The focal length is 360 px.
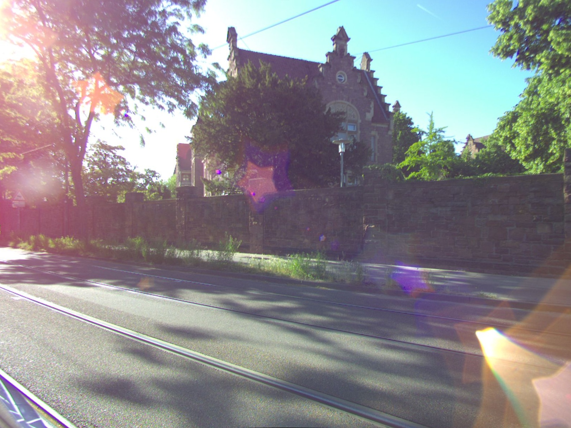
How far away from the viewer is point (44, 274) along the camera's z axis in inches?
409

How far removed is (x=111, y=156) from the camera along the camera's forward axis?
44.6 m

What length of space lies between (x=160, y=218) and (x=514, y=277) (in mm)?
14813

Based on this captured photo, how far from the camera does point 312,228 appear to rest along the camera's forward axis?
1193 centimetres

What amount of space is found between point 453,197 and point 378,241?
2.34m

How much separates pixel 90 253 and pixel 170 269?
6189 mm

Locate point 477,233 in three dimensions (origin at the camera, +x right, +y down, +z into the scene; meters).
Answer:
(4.78, 0.46, 8.81)

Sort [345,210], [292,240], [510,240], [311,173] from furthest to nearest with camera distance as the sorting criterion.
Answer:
[311,173] > [292,240] > [345,210] > [510,240]

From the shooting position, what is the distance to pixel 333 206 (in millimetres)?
11408

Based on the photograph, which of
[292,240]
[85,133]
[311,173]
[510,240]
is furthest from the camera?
[311,173]

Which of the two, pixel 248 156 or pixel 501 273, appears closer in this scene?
pixel 501 273

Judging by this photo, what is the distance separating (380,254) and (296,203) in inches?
138

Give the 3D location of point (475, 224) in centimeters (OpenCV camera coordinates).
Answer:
(474, 25, 886)

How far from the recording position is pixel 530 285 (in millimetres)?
7018

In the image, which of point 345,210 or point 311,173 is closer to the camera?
point 345,210

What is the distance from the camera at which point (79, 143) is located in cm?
1483

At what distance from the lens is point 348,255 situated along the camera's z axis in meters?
11.0

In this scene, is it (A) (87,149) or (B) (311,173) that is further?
(B) (311,173)

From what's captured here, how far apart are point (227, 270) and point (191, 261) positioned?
2.54 metres

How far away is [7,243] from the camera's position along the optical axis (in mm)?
22475

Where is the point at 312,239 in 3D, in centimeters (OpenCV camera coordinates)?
(92, 84, 1190)

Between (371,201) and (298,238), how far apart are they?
3021 mm

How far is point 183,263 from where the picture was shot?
36.3ft
